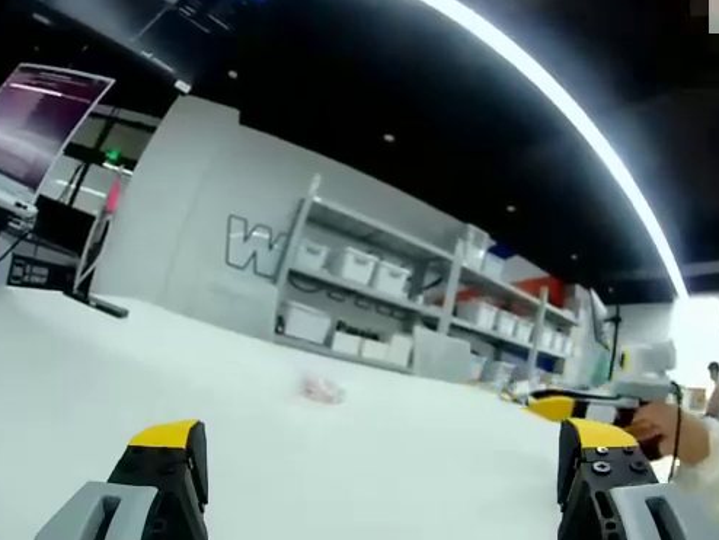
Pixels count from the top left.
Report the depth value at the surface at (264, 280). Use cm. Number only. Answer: 285.1
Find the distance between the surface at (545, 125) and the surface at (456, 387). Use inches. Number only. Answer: 91.1
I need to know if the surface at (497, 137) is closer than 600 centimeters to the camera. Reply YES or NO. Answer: YES
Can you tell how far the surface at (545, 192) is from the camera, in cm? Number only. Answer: 286.8
